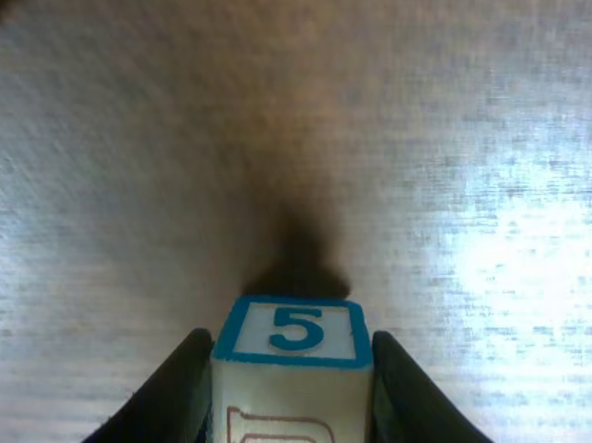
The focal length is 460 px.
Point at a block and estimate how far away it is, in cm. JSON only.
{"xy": [290, 359], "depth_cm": 7.9}
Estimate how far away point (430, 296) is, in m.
0.110
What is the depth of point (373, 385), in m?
0.078
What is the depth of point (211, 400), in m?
0.082
